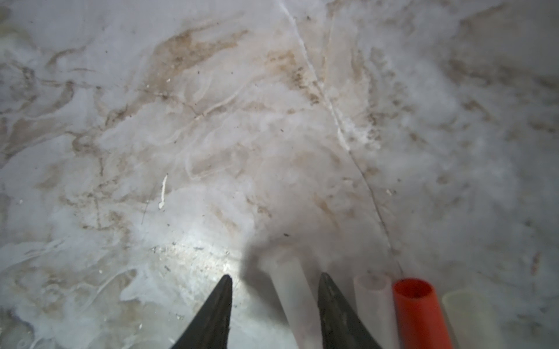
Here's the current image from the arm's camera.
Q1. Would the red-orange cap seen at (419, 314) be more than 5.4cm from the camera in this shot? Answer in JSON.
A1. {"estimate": true}

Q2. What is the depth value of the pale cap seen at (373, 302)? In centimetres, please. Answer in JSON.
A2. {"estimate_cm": 8.5}

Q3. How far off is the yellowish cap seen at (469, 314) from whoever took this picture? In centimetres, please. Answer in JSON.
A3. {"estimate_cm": 8.4}

